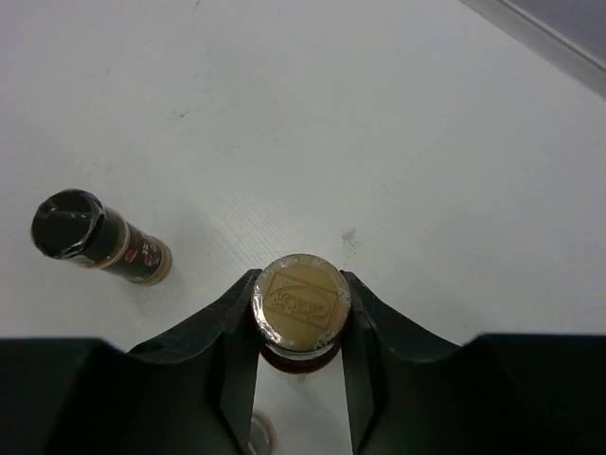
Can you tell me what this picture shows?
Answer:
A black gripper is around an object with a round, gold-coloured top above a pale surface, with a dark-capped container lying to the left and part of another round object near the bottom.
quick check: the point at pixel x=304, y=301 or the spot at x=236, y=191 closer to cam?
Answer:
Closer: the point at pixel x=304, y=301
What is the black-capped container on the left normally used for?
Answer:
It looks like a small bottle or shaker, which is normally used for holding something such as seasoning.
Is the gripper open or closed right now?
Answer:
The gripper's fingers are partly open, with a round gold-topped object between them.
